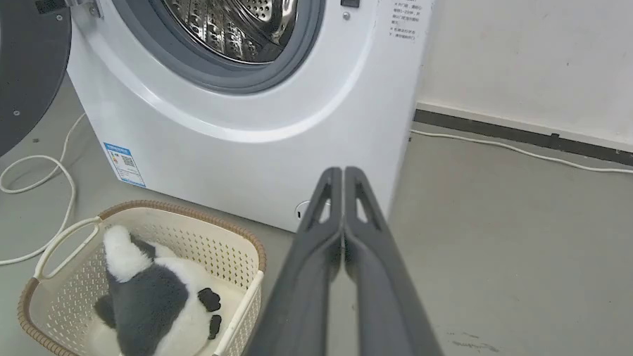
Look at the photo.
Please report the distance between the lens and the point at 424,95.
Options: 1.842 m | 0.976 m
0.976 m
Looking at this photo, what's the depth of the point at 343,93?
Options: 0.456 m | 0.258 m
0.456 m
distance from camera to the point at 590,302?
Options: 1.247 m | 0.621 m | 0.880 m | 0.439 m
0.621 m
depth from camera for the point at 182,20
Options: 0.586 m | 0.973 m
0.586 m
Can you tell me which is farther away, the point at 1,188 or the point at 388,182?
Options: the point at 1,188 | the point at 388,182
the point at 1,188
Report the depth value at the point at 231,354.
Options: 0.249 m | 0.454 m | 0.136 m | 0.830 m
0.454 m
